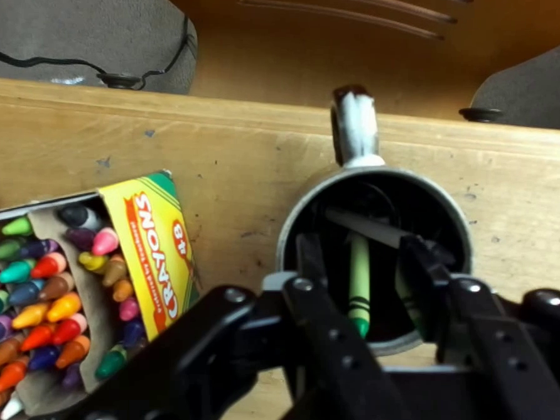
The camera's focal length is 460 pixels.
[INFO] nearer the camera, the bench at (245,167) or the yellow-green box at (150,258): the yellow-green box
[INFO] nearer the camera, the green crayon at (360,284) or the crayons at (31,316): the crayons
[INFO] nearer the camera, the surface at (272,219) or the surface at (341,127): the surface at (341,127)
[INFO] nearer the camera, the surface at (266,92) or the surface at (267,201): the surface at (267,201)
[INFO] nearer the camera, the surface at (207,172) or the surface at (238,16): the surface at (207,172)
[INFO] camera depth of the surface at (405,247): 16.0 centimetres
